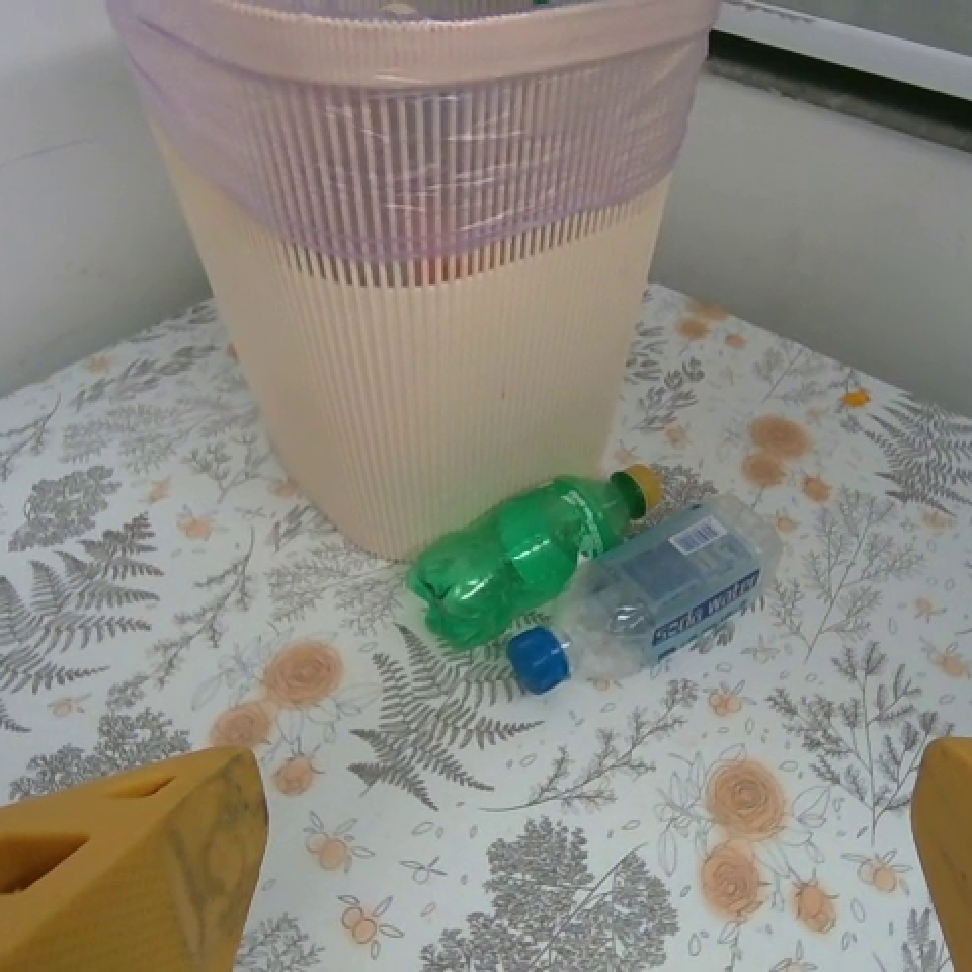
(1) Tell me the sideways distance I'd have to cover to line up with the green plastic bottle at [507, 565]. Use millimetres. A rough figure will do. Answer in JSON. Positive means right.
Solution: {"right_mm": -40}
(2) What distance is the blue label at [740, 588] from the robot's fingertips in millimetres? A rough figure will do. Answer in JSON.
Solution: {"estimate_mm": 358}
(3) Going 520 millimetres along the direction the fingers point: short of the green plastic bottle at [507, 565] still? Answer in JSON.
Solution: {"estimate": false}
